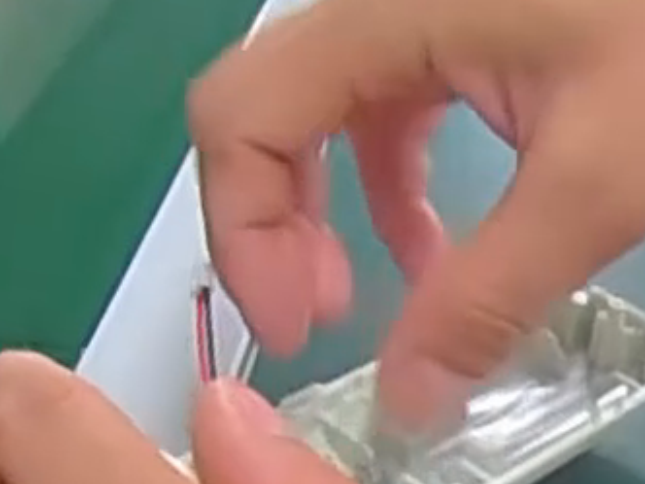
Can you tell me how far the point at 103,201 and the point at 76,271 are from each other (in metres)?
0.170

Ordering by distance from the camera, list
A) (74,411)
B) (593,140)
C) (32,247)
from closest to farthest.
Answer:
1. (74,411)
2. (593,140)
3. (32,247)

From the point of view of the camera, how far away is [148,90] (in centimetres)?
219.3

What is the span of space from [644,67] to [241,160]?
7.3 cm

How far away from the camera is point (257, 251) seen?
0.853 feet

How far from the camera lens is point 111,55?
7.087 ft

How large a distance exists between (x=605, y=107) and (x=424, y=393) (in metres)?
0.061

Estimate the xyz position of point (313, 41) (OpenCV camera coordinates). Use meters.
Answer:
(-0.002, -0.036, 0.250)

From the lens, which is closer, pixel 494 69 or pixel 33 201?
pixel 494 69

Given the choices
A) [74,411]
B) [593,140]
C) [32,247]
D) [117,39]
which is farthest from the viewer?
[117,39]

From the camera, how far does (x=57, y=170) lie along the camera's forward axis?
2.132 m

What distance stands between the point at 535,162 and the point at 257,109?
2.03 inches

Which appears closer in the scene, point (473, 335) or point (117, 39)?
point (473, 335)

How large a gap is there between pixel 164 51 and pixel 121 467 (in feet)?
6.749

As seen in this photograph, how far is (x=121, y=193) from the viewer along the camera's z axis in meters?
2.169

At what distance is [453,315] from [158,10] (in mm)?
2005

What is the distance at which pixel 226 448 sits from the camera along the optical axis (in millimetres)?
219

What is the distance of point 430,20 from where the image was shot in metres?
0.245

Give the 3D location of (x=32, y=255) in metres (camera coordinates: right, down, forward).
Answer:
(-0.402, 0.019, 1.886)

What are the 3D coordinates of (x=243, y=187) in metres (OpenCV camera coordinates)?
(-0.015, -0.010, 0.257)

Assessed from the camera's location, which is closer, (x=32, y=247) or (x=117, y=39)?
(x=32, y=247)

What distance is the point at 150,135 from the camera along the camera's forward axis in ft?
7.219

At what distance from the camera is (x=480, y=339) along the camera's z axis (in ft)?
0.823
